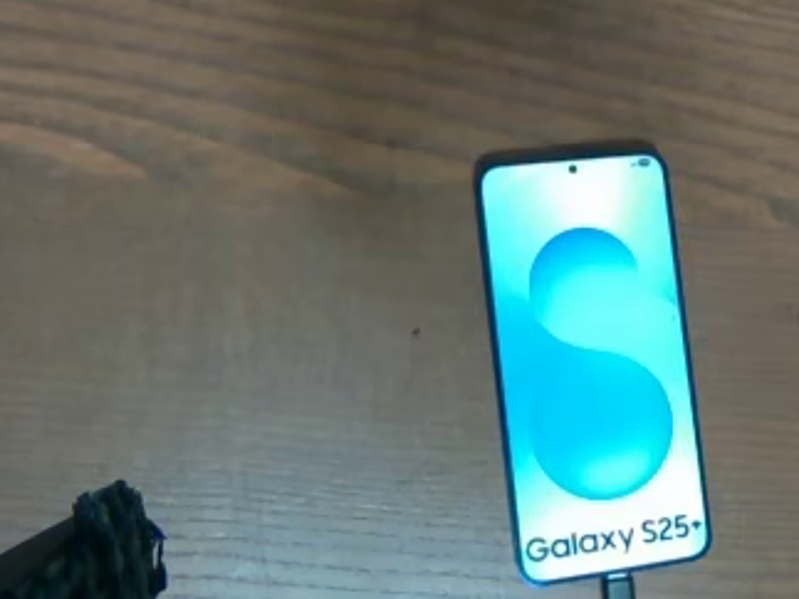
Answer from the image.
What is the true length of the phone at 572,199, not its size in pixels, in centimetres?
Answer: approximately 16.1 centimetres
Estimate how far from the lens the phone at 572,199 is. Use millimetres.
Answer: approximately 306 millimetres
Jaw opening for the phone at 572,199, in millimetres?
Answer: approximately 74 millimetres
